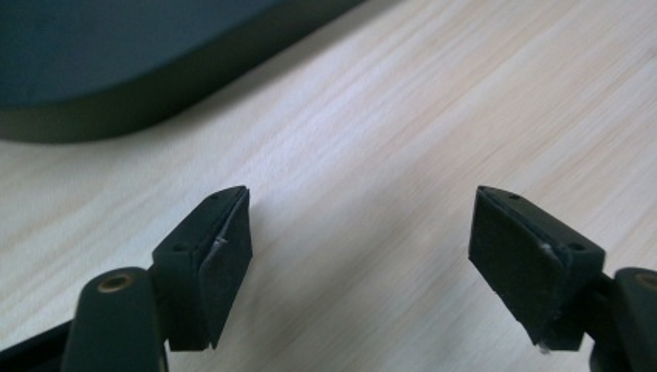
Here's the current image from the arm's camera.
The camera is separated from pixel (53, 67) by 11.6 cm.
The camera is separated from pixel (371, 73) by 13.0 cm.
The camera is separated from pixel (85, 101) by 9.2 cm.
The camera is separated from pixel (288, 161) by 11.9 cm.
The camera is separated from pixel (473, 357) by 11.6 cm.
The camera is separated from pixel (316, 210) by 11.8 cm.
